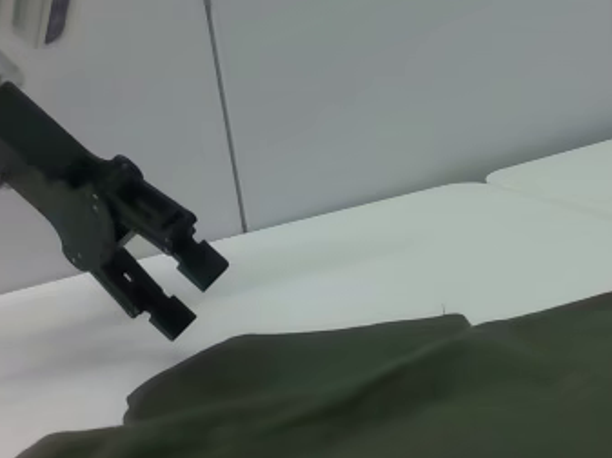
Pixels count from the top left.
Q: what depth is the spot at x=333, y=309 at
Reply in plain English.
A: Its depth is about 677mm.
Q: In this photo, does the spot at x=157, y=64 lie less than 400mm from the point the shot was taken from? Write 1 for yes and 0 for no.
A: 0
Q: How far does the spot at x=231, y=235 lie from the point of view of this shot? Reply in plain English.
A: It's 885mm away.
Q: Which is closer to the camera if you compare the spot at x=126, y=117 and the spot at x=589, y=69? Reply in plain English.
A: The spot at x=126, y=117 is the nearer one.
Q: Between the spot at x=333, y=309 and the spot at x=296, y=75, what's the distance? Reply in plain English.
A: It's about 269mm.
